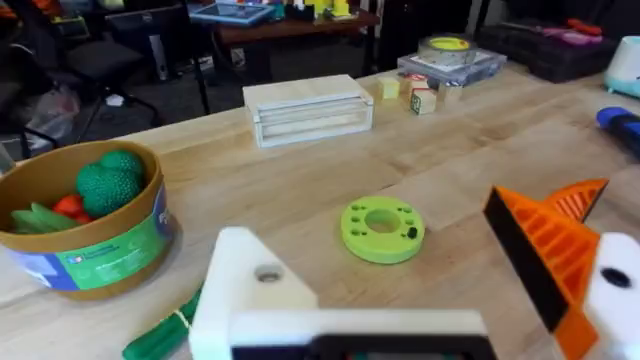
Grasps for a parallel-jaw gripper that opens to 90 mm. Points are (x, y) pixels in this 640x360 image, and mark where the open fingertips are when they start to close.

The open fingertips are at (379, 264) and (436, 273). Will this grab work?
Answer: No

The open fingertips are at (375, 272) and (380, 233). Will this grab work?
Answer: Yes

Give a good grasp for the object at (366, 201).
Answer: [[345, 271], [382, 225]]

